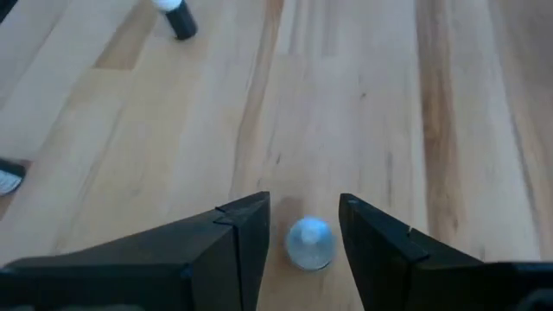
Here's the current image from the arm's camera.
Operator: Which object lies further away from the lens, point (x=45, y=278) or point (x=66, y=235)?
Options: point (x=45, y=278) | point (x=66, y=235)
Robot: point (x=66, y=235)
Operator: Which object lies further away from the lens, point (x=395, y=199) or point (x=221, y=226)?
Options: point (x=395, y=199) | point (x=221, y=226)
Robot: point (x=395, y=199)
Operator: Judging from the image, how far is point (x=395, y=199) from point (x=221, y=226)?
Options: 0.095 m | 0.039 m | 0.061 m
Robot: 0.095 m
